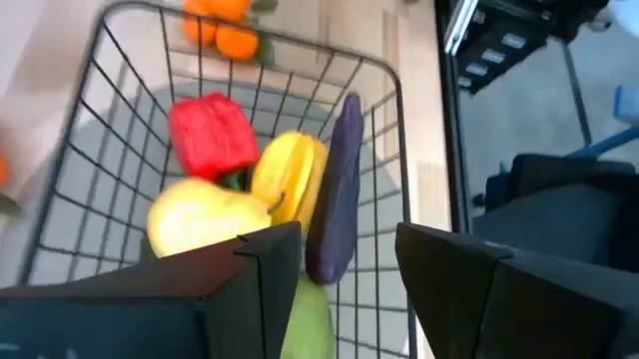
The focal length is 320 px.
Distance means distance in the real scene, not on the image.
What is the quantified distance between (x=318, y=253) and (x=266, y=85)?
0.687 ft

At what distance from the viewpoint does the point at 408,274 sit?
9.9cm

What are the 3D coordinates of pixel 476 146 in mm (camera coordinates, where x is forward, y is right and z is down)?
(1439, 690, -166)

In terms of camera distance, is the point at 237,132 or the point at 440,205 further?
the point at 440,205

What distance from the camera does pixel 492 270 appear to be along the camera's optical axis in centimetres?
6.3

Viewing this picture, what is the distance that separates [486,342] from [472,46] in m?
0.666

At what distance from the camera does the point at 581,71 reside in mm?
1896

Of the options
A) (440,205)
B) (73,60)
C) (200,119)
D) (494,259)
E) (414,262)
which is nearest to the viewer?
(494,259)

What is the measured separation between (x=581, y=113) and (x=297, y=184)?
7.025 ft

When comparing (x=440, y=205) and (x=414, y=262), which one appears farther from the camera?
(x=440, y=205)

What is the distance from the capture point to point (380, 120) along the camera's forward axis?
0.406 meters

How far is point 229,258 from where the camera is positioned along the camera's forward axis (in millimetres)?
60

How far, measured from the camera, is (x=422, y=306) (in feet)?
0.297

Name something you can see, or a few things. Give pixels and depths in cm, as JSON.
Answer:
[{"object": "yellow star-shaped fruit", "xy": [288, 179], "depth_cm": 28.1}, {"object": "purple eggplant", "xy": [335, 199], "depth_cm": 25.2}, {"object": "red pepper", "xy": [209, 134], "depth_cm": 25.5}, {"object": "pale yellow fruit", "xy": [200, 219], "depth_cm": 22.5}]

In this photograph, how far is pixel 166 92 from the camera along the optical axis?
323 mm

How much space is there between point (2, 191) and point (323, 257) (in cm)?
26.3

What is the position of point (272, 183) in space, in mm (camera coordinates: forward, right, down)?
(281, -44, 1)

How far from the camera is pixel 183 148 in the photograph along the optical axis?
0.249m
